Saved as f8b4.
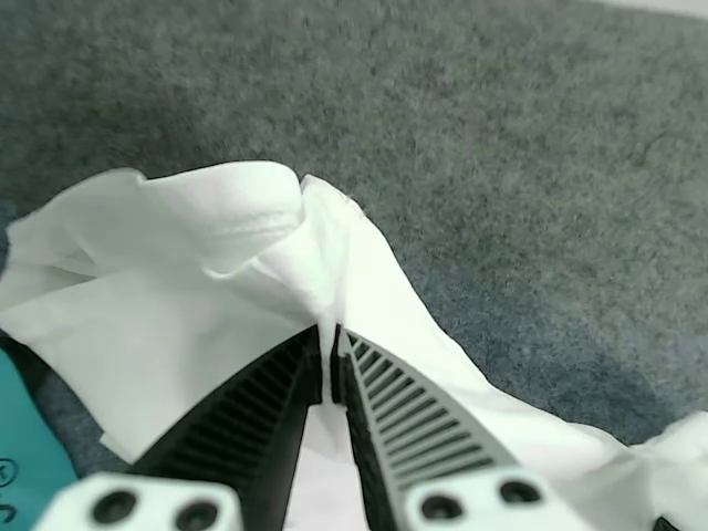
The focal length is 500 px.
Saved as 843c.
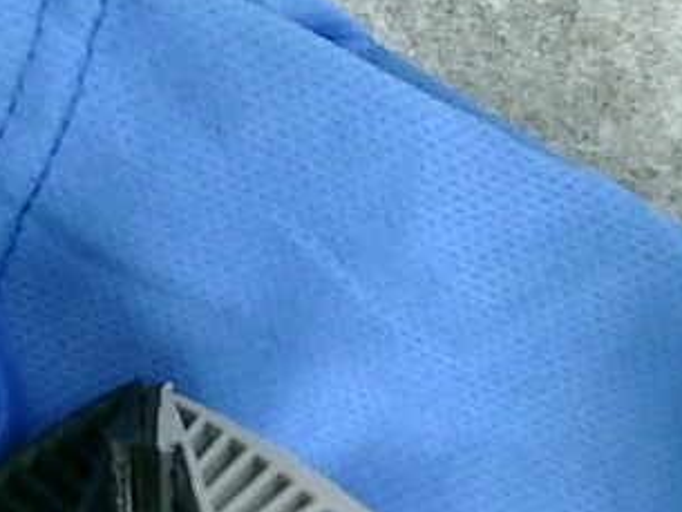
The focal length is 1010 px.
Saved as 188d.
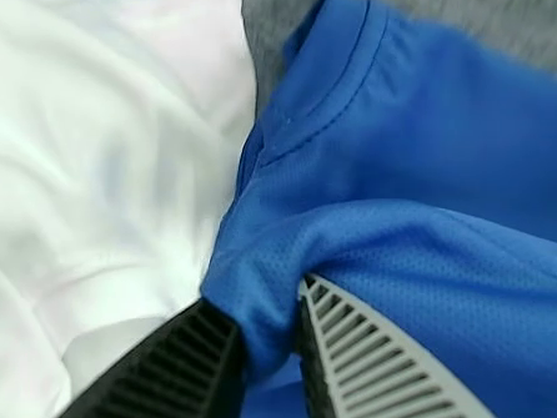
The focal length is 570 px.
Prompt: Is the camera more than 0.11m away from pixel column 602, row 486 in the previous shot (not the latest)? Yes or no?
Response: yes

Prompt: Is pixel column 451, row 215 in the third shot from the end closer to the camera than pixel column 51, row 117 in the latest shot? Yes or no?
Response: no

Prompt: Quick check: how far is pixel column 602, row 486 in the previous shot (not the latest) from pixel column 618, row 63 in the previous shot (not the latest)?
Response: about 0.070m

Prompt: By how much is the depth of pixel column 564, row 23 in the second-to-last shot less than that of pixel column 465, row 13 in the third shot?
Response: 0.068m

